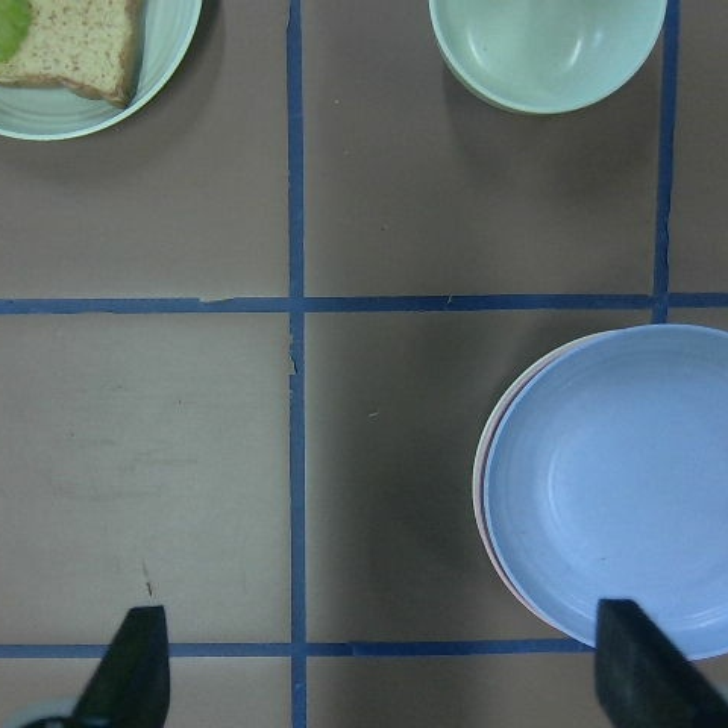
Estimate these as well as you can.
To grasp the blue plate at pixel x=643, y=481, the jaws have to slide right.
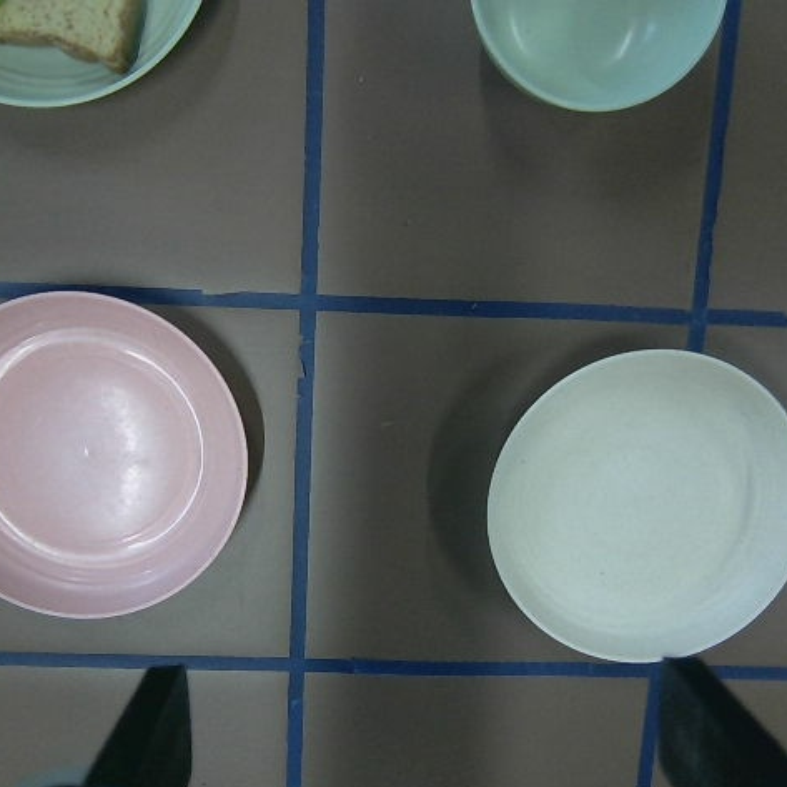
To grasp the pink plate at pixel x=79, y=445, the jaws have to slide left.
